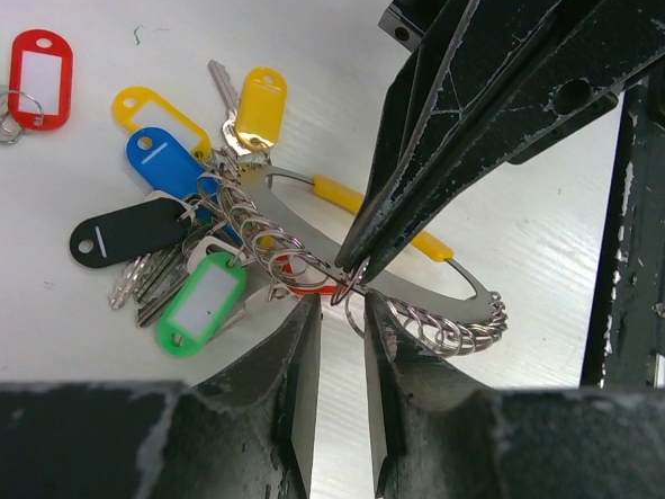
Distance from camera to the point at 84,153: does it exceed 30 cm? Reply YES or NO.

NO.

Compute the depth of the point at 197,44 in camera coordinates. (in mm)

223 mm.

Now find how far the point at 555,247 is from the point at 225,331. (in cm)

21.2 cm.

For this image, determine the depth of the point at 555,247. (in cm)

27.9 cm.

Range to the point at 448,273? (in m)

0.246 m.

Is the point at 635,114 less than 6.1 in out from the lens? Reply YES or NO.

NO.

